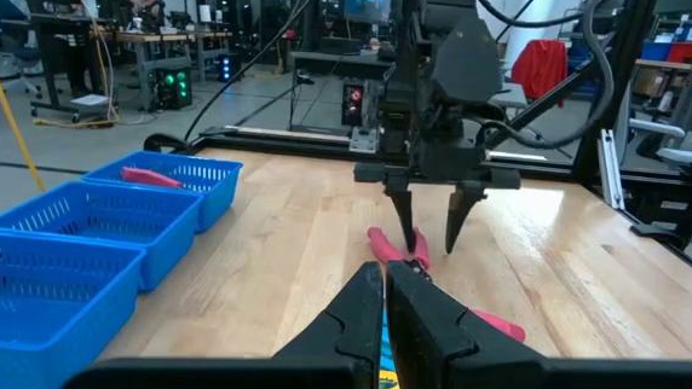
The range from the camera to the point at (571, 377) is 3.4cm.
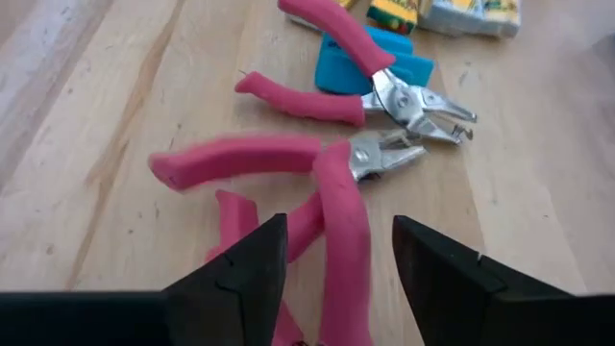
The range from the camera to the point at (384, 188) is 14.6cm.
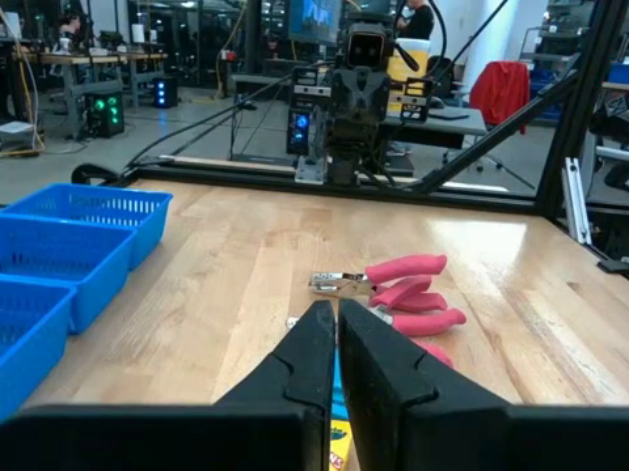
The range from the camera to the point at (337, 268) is 50.3cm.
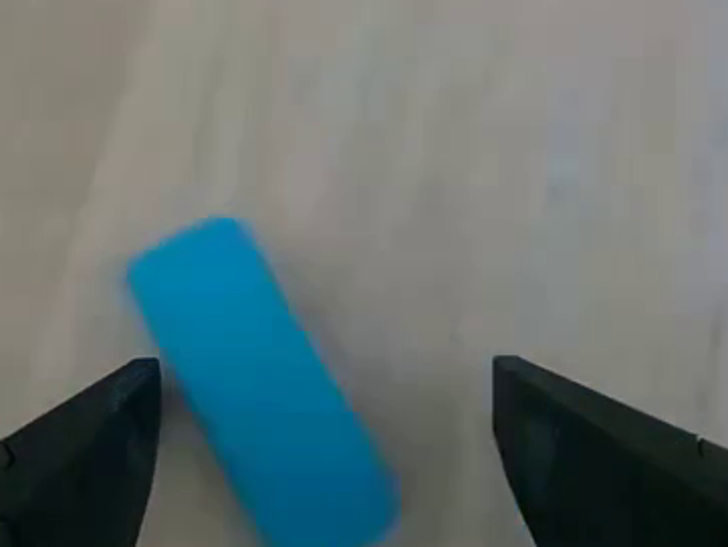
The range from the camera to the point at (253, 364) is 10.1cm.
